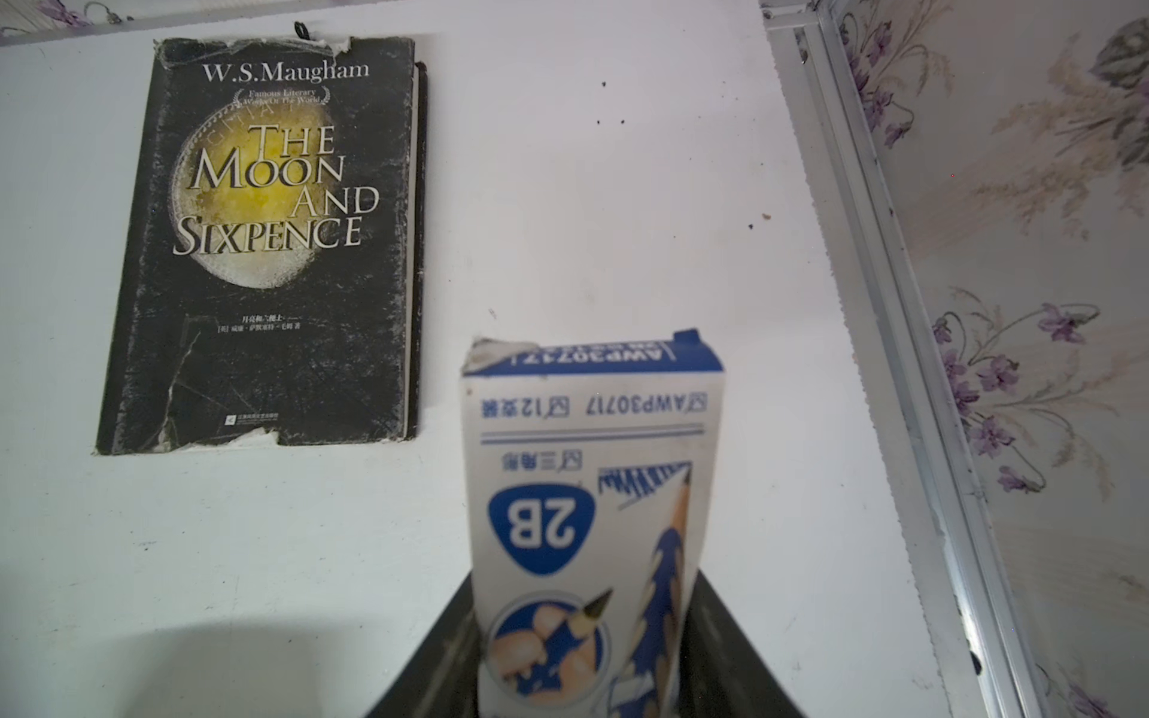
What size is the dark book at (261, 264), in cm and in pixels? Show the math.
Physical size ~ 20.9 cm
Edges: (256, 431), (269, 40)
Size in pixels = sqrt((269 - 256)**2 + (431 - 40)**2) = 391 px
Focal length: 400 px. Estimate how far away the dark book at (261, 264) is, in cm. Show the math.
Depth = focal length * physical size / size in pixels = 400 * 20.9 / 391 = 21.4 cm
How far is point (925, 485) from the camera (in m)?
0.238
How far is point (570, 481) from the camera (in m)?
0.069
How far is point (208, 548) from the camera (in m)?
0.207
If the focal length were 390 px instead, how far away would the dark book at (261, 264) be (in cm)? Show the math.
Depth = focal length * physical size / size in pixels = 390 * 20.9 / 391 = 20.8 cm
